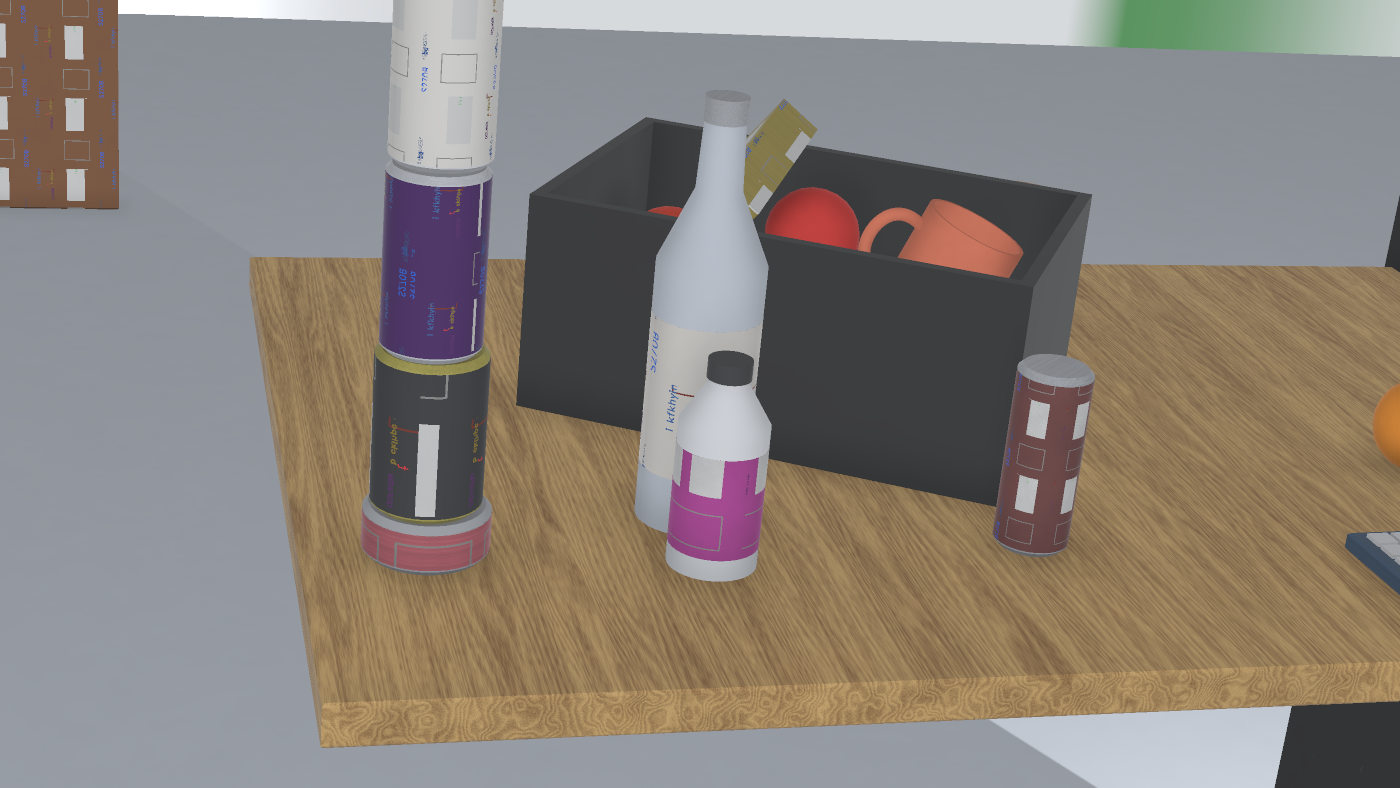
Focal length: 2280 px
Prompt: In terms of distance from the camera, by what margin does point (514,286) exceed the can at (428,437)? Give it in m. Number only.
Response: 0.57

Prompt: So how far is point (682,565) from the can at (428,437)? Give it in m. Number only.
Response: 0.19

Prompt: Estimate the distance that separates the bottle at (700,296) and point (1158,253). Give it in m. Number only.
Response: 3.48

Prompt: Depth to the bottle at (700,296), please. Give it in m. Number only.
Response: 1.50

Prompt: What depth does the camera see point (1158,253) at? Give it in m. Number only.
Response: 4.83

